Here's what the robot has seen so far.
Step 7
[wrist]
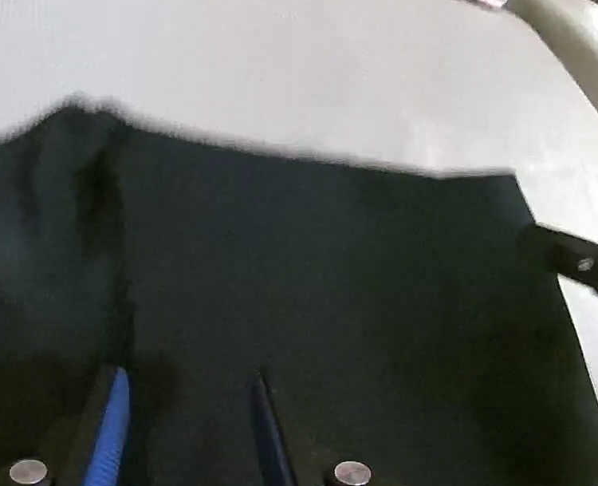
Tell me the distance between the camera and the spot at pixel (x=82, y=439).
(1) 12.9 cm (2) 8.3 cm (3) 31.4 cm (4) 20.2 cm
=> (2) 8.3 cm
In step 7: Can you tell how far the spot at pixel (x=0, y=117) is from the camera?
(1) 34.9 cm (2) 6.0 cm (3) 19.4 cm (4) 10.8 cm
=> (3) 19.4 cm
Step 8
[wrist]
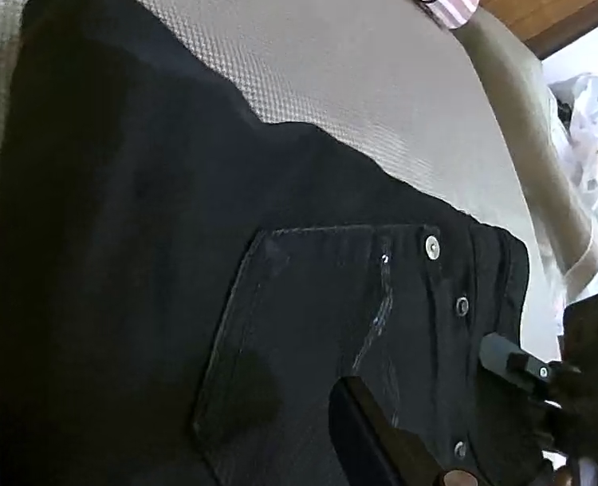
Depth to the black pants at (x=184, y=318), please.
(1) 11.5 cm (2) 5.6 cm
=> (1) 11.5 cm
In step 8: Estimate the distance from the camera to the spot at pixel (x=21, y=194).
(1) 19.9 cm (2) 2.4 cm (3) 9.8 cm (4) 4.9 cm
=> (3) 9.8 cm
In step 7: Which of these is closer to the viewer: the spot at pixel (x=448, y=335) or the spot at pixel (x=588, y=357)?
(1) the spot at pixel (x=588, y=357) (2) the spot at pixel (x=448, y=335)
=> (2) the spot at pixel (x=448, y=335)
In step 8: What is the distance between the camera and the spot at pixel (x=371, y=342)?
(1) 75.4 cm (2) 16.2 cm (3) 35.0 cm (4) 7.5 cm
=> (2) 16.2 cm
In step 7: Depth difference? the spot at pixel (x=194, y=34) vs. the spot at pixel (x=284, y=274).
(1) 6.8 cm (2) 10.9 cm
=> (1) 6.8 cm
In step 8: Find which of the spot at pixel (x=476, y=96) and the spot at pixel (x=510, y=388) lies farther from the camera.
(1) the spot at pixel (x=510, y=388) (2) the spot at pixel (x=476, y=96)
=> (2) the spot at pixel (x=476, y=96)
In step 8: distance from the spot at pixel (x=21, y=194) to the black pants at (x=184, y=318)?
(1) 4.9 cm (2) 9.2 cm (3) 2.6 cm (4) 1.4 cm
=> (1) 4.9 cm
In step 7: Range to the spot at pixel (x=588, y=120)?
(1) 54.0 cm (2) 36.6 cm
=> (1) 54.0 cm
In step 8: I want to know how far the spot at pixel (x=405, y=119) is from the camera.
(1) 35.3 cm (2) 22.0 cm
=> (1) 35.3 cm
